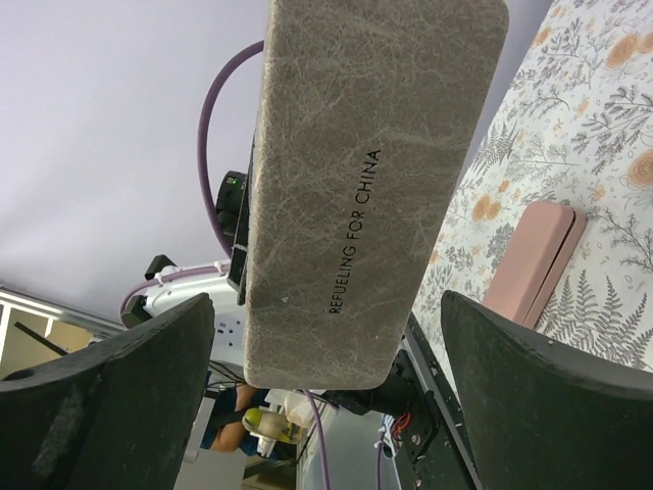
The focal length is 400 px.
the pink case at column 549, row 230 lateral position vs fingertips: 235 mm right
the pink case ahead of fingertips along the tool axis: 205 mm
